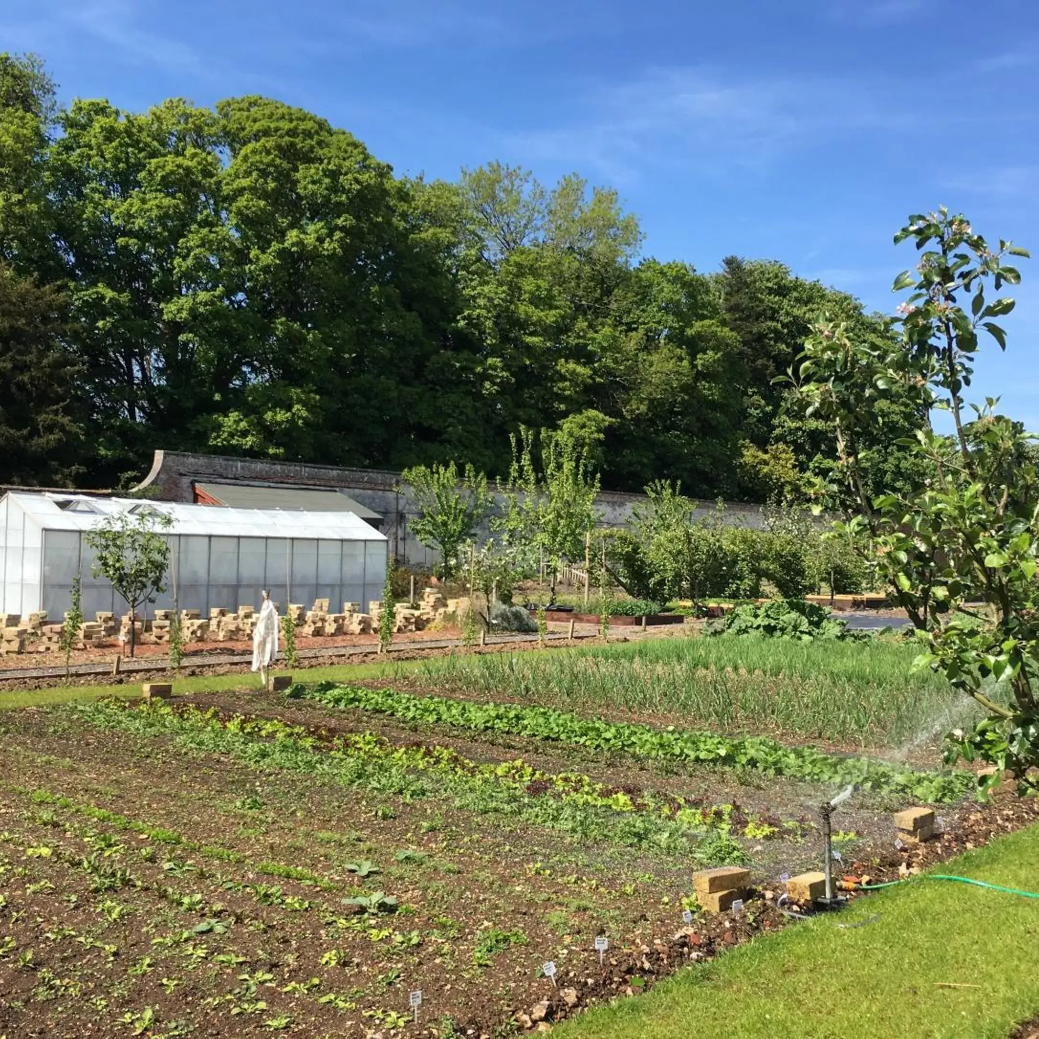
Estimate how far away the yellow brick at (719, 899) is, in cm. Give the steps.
Edges: (696, 897), (749, 894)
Physical size ≈ 30.8 cm
Apparent size = √((749 - 696)² + (897 - 894)²) = 53 px
Focal length ≈ 1030 px
Depth = focal length × physical size / apparent size = 1030 × 30.8 / 53 = 598.6 cm
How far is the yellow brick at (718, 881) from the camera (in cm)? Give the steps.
Edges: (692, 883), (751, 876)
Physical size ≈ 34.4 cm
Apparent size = √((751 - 692)² + (883 - 876)²) = 59 px
Depth = focal length × physical size / apparent size = 1030 × 34.4 / 59 = 600.5 cm
